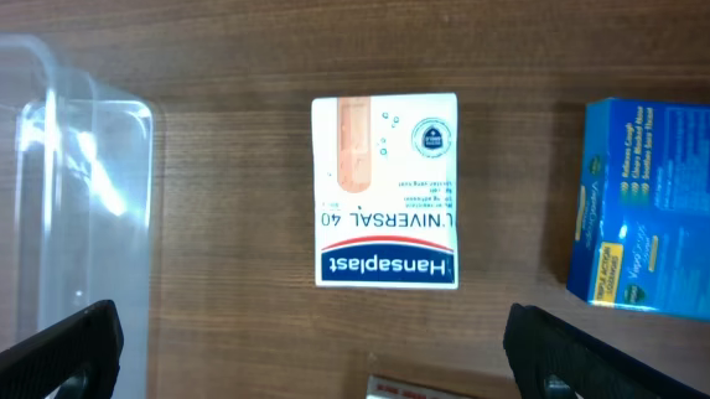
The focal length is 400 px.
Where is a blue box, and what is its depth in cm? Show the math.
Location: (647, 248)
Edges: (644, 310), (658, 103)
Span in the image = sqrt((658 - 644)^2 + (310 - 103)^2) = 207 px
Real span ≈ 11.4 cm
Depth = focal length * real span / span in the image = 400 * 11.4 / 207 = 22.0 cm
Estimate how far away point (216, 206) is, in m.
0.287
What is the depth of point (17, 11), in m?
0.316
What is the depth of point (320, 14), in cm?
28.0
